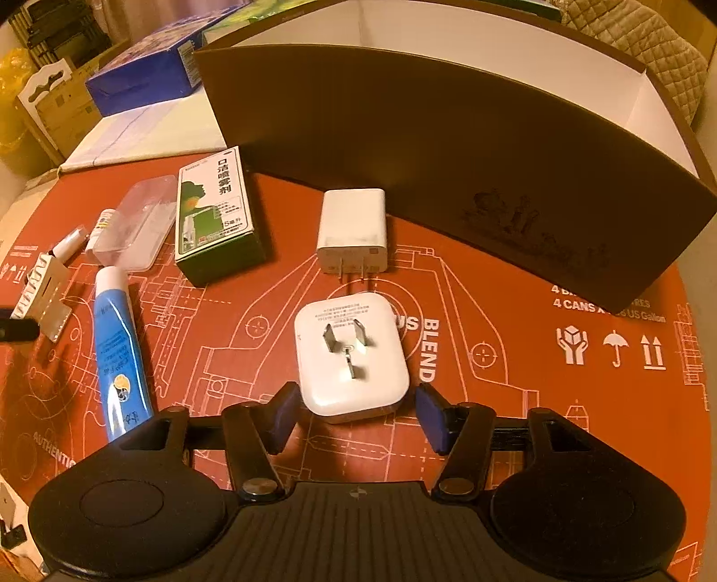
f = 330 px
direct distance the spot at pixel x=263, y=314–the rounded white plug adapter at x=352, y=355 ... 0.08 m
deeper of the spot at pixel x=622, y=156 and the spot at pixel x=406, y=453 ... The spot at pixel x=406, y=453
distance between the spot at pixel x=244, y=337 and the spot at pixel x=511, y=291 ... 0.16 m
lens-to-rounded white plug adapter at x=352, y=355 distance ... 0.14 m
